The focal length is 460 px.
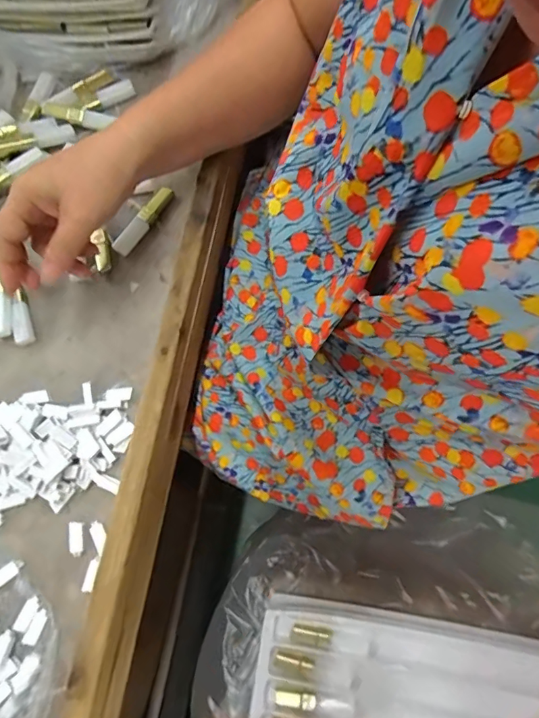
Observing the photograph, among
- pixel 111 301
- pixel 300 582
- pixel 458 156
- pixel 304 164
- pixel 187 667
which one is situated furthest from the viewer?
pixel 187 667

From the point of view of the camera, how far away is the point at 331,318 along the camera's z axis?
0.277 meters

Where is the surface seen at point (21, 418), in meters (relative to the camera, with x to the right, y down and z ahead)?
(-0.198, 0.048, 0.366)

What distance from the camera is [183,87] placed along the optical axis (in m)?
0.351

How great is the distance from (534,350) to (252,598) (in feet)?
1.424

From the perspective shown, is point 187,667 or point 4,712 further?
point 187,667

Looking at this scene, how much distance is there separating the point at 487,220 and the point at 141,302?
296 millimetres

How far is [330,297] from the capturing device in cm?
28.8

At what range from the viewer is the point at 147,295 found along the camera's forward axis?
0.404 m

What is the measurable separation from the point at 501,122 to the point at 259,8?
291 millimetres

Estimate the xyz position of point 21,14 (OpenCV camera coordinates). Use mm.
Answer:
(-221, -308, 409)

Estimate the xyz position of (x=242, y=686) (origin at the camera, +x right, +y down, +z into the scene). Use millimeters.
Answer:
(-29, 343, 479)

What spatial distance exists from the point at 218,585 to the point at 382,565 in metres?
0.464

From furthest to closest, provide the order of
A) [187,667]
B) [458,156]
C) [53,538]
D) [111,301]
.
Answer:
[187,667] > [111,301] > [53,538] > [458,156]

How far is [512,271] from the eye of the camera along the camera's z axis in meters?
0.175

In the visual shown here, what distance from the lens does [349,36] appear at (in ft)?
0.854

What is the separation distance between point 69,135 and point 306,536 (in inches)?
19.12

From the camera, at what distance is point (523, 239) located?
0.172m

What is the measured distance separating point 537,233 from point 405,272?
0.074m

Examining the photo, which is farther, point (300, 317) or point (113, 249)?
point (113, 249)

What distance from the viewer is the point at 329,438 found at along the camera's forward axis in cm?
41.7

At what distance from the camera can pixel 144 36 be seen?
17.26 inches

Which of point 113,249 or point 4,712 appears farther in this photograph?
point 113,249
